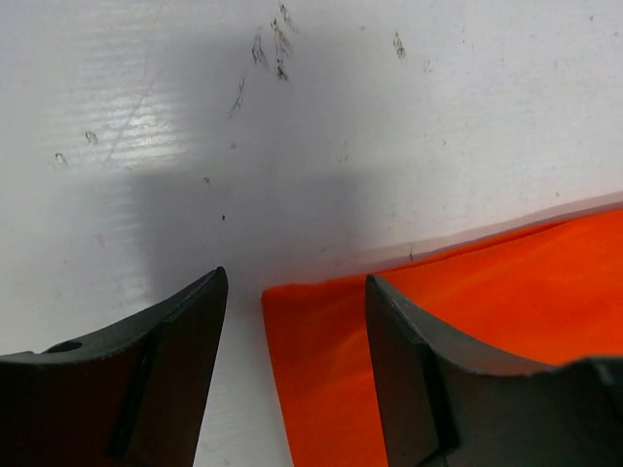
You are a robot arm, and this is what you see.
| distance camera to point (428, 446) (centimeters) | 7.1 |
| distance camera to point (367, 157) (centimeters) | 15.5 |
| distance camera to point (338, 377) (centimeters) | 18.2 |
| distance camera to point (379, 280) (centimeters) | 13.5 |
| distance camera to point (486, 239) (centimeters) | 18.0 |
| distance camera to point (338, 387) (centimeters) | 18.4 |
